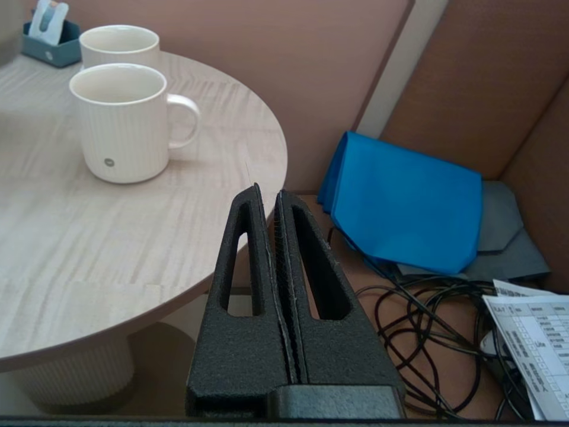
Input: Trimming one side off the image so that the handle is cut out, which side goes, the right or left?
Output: left
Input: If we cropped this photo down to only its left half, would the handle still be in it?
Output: yes
